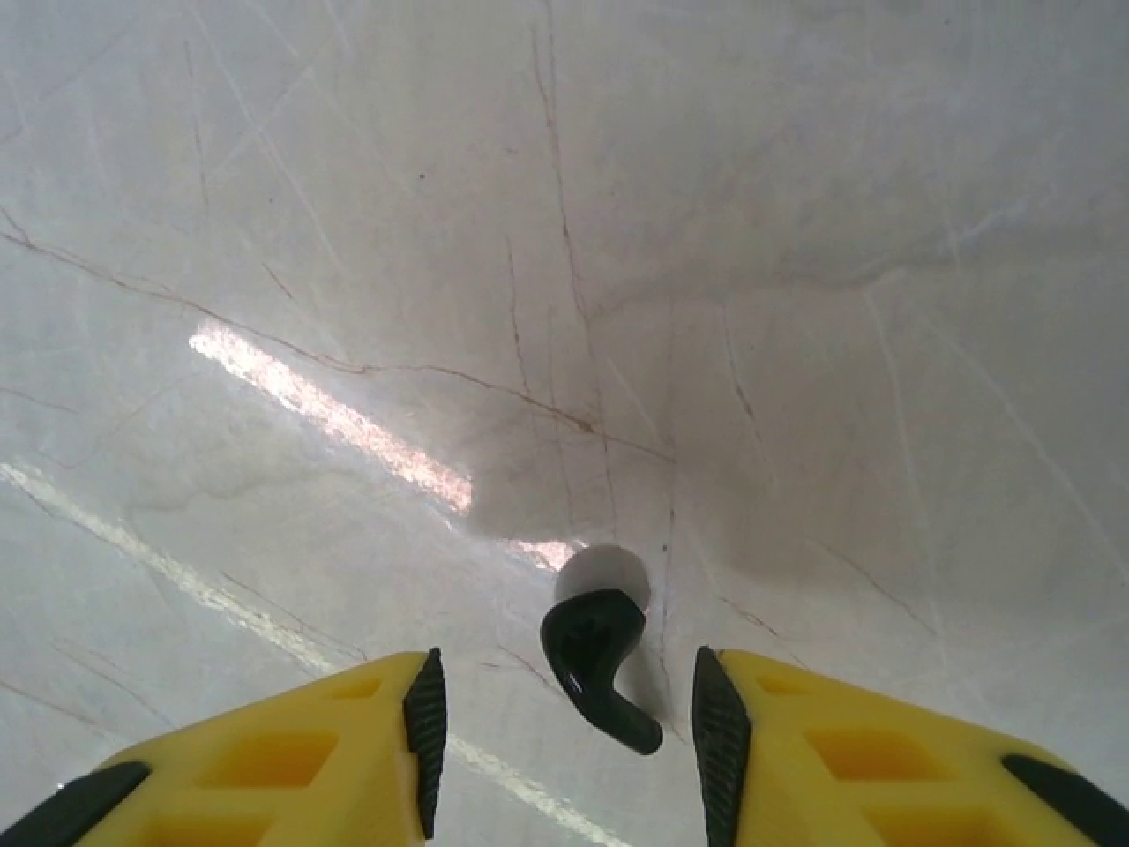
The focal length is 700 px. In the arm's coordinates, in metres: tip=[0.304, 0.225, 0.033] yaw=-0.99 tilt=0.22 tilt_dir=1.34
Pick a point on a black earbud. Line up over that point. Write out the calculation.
Black earbud: at (595, 650)
Where the gripper would land: (581, 623)
Error right in the picture ≈ 0.002 m
Error up in the picture ≈ -0.004 m
Picture right, in the arm's axes = (cos(yaw), sin(yaw)) = (cos(-0.99), sin(-0.99)) = (0.549, -0.836)
Picture up, in the arm's axes = (-sin(yaw), cos(yaw)) = (0.836, 0.549)
Move = error right × picture right + error up × picture up = 0.002 × (0.549, -0.836) + (-0.004) × (0.836, 0.549) = (-0.002, -0.004) m
Goal = tip + move = (0.304, 0.225) + (-0.002, -0.004) = (0.302, 0.221) m
Length of the move = √((-0.002)² + (-0.004)²) = 0.004 m
Already lined up (within 0.02 m)? 0.004 < 0.02, so yes
